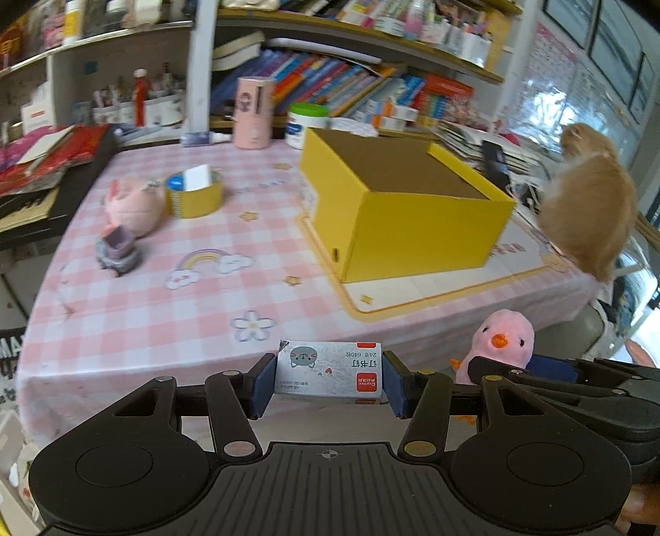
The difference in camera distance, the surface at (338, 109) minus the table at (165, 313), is 50.6 centimeters.
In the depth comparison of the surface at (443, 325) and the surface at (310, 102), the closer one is the surface at (443, 325).
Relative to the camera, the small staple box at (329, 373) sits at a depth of 13.5 centimeters.
